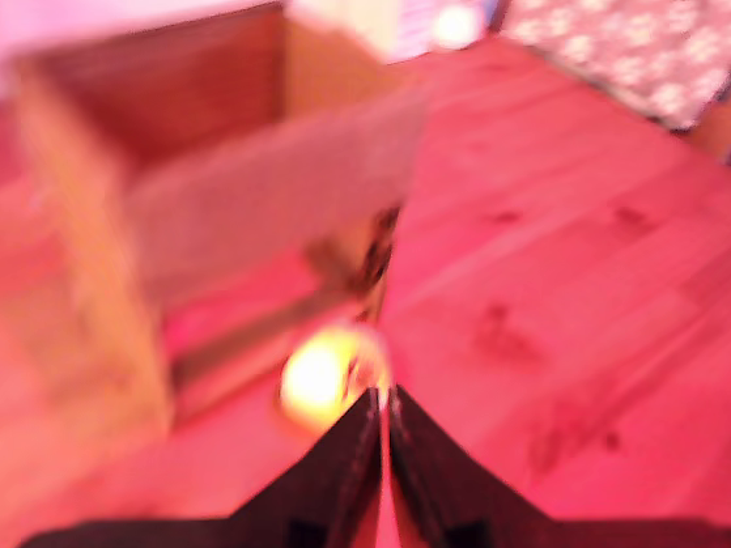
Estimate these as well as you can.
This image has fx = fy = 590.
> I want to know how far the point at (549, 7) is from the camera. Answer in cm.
68.2 centimetres
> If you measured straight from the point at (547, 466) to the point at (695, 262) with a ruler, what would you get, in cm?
23.9 centimetres
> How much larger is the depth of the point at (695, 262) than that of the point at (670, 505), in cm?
14.6 centimetres
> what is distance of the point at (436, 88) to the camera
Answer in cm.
62.0 centimetres
